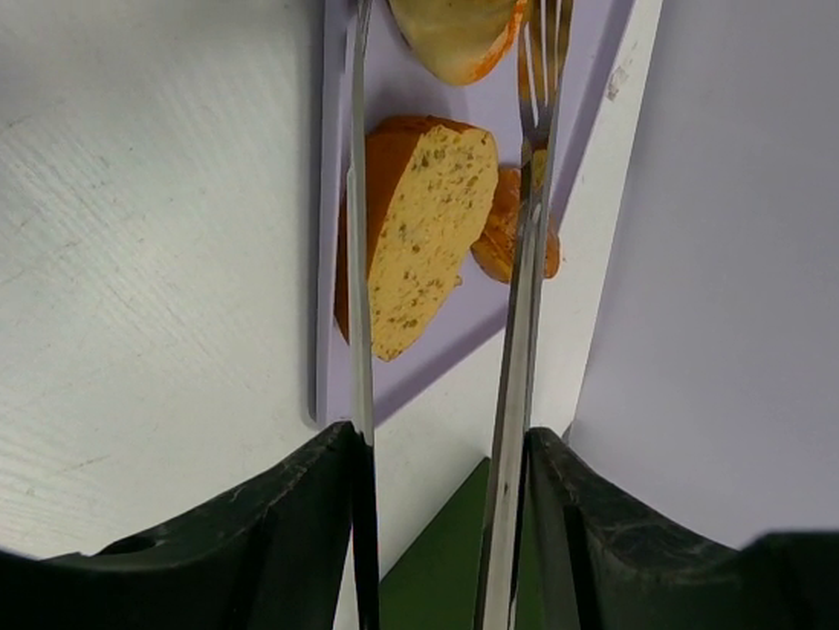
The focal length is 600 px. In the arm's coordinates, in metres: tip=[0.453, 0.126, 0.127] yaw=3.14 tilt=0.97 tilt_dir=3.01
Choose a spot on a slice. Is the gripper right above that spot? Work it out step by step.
Slice: at (431, 168)
Where the gripper would land: (161, 259)
Error right in the picture ~ 0.095 m
Error up in the picture ~ -0.014 m (as if seen from straight overhead; perspective puts the point's pixel above the landing spot)
Picture right, in the arm's axes = (cos(yaw), sin(yaw)) = (cos(3.14), sin(3.14)) = (-1.000, 0.002)
Picture up, in the arm's axes = (-sin(yaw), cos(yaw)) = (-0.002, -1.000)
Move = error right * picture right + error up * picture up = 0.095 * (-1.000, 0.002) + (-0.014) * (-0.002, -1.000) = (-0.095, 0.014) m
New position = tip + move = (0.453, 0.126) + (-0.095, 0.014) = (0.358, 0.140) m
Distance to move = sqrt((-0.095)**2 + 0.014**2) = 0.096 m
Lined up (within 0.02 m)? 0.096 >= 0.02, so no
